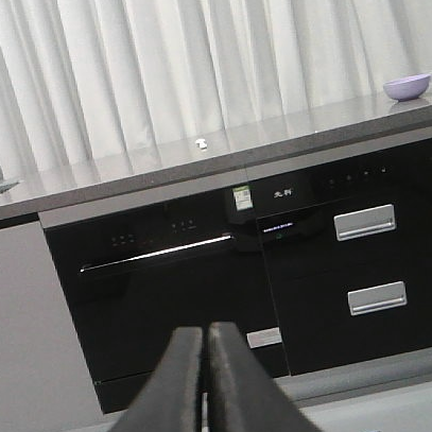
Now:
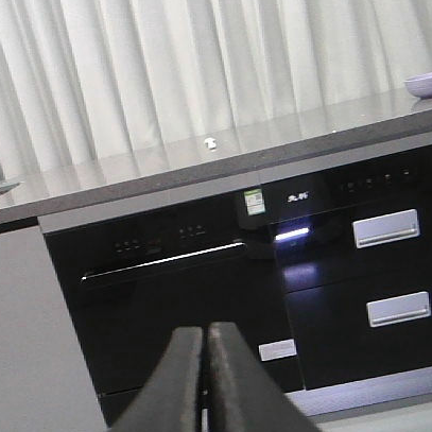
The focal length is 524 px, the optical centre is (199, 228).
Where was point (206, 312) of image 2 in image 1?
[198, 303]
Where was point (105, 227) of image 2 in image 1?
[102, 222]
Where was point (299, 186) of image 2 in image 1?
[284, 183]
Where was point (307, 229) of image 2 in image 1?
[291, 223]
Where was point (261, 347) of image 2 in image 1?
[249, 335]
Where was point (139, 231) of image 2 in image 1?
[134, 226]
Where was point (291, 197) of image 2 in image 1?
[277, 194]
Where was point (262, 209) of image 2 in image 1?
[250, 205]
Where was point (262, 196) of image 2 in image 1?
[250, 193]
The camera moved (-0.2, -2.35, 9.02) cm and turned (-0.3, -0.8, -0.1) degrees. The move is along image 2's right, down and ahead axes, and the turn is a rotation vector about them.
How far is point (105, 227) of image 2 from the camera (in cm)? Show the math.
Same point in image 1: (102, 222)
Lens distortion: small
Corrected for the turn = (102, 222) rotated by (0.3, 0.8, 0.1) degrees = (110, 219)
Parallax in y = 219 - 227 = -8 px, too small to triangulate
Depth ≈ 138.1 cm
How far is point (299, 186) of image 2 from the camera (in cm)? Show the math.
Same point in image 1: (284, 183)
Lens distortion: small
Corrected for the turn = (284, 183) rotated by (0.3, 0.8, 0.1) degrees = (292, 180)
Parallax in x = 292 - 299 = -7 px, too small to triangulate
Depth ≈ 135.0 cm
